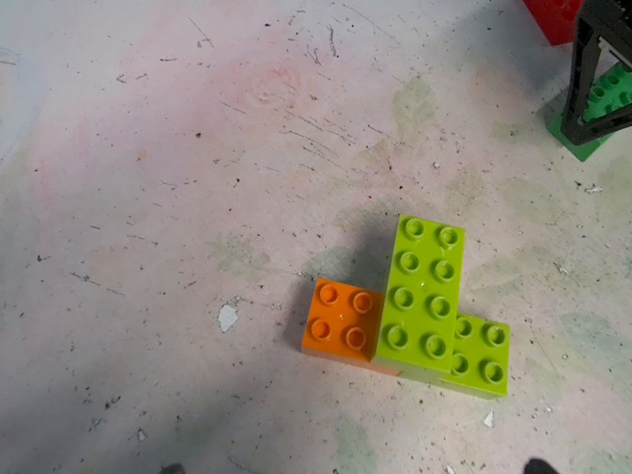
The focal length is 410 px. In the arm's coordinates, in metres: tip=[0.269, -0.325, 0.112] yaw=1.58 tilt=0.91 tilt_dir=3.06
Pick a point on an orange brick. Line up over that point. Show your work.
Orange brick: pixel (344, 319)
Going straight down, the gripper lands at: (330, 453)
Offset right in the image: about 0.004 m
Offset up in the image: about 0.051 m
Image right, in the arm's axes = (cos(yaw), sin(yaw)) = (cos(1.58), sin(1.58)) = (-0.009, 1.000)
Image up, in the arm's axes = (-sin(yaw), cos(yaw)) = (-1.000, -0.009)
Move = offset right * image right + offset up * image up = 0.004 * (-0.009, 1.000) + 0.051 * (-1.000, -0.009) = (-0.051, 0.004) m
Goal = tip + move = (0.269, -0.325) + (-0.051, 0.004) = (0.218, -0.321) m
Length of the move = sqrt((-0.051)^2 + 0.004^2) = 0.051 m
Lined up before the move (within 0.02 m)? 0.051 >= 0.02, so no
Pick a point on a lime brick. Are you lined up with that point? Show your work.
Lime brick: pixel (422, 292)
Going straight down, the gripper lands at: (330, 453)
Offset right in the image: about 0.037 m
Offset up in the image: about 0.059 m
Image right, in the arm's axes = (cos(yaw), sin(yaw)) = (cos(1.58), sin(1.58)) = (-0.009, 1.000)
Image up, in the arm's axes = (-sin(yaw), cos(yaw)) = (-1.000, -0.009)
Move = offset right * image right + offset up * image up = 0.037 * (-0.009, 1.000) + 0.059 * (-1.000, -0.009) = (-0.059, 0.036) m
Goal = tip + move = (0.269, -0.325) + (-0.059, 0.036) = (0.210, -0.289) m
Length of the move = sqrt((-0.059)^2 + 0.036^2) = 0.069 m
Lined up (within 0.02 m)? 0.069 >= 0.02, so no
